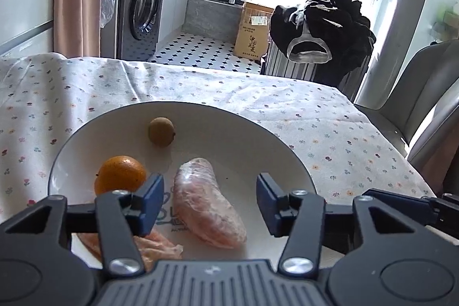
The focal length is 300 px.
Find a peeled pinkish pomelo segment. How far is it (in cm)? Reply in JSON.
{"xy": [209, 204], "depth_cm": 21.6}
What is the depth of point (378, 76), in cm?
114.7
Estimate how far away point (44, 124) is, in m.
0.287
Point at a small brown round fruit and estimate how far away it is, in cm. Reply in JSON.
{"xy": [161, 130], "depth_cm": 27.3}
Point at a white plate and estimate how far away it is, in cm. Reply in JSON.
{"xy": [266, 138], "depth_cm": 28.1}
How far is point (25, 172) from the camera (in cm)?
22.3
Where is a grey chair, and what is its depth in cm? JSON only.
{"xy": [445, 91], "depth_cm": 81.4}
